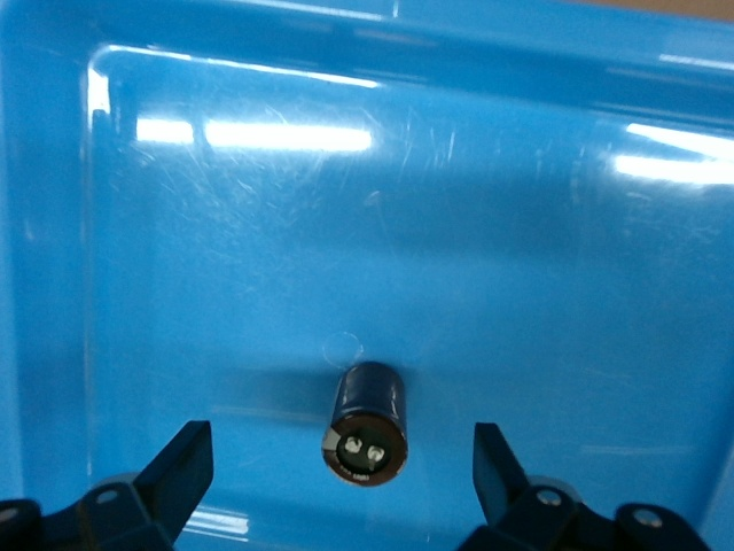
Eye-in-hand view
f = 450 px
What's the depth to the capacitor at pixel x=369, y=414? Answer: 154 millimeters
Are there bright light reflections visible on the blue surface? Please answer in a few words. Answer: Yes, several are visible.
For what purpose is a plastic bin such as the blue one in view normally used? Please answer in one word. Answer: Storage
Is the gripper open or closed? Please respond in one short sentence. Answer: The gripper is open.
